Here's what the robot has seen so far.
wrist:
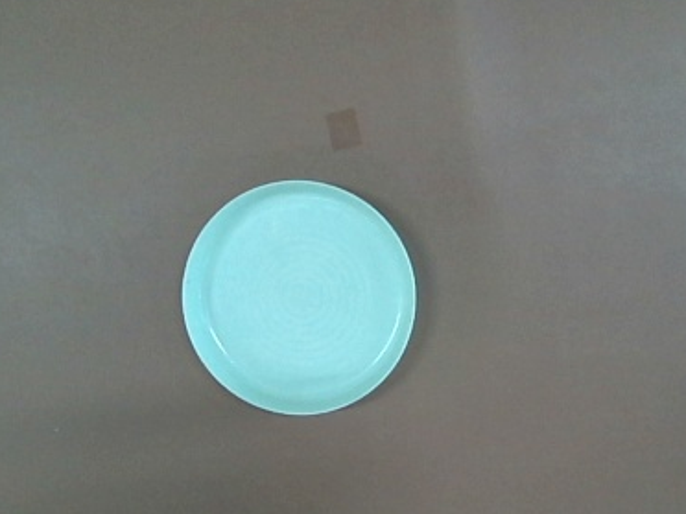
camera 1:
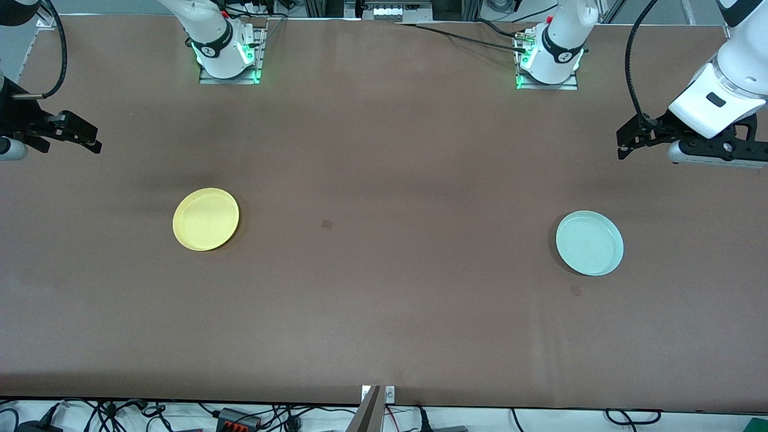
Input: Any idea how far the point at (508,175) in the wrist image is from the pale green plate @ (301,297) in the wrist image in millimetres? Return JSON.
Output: {"result_mm": 190}
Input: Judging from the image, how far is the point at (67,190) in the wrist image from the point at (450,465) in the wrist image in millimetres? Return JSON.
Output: {"result_mm": 381}
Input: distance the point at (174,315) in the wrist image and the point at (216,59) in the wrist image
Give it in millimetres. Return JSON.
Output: {"result_mm": 207}
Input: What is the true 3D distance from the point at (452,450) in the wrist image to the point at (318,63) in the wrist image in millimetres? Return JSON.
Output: {"result_mm": 326}
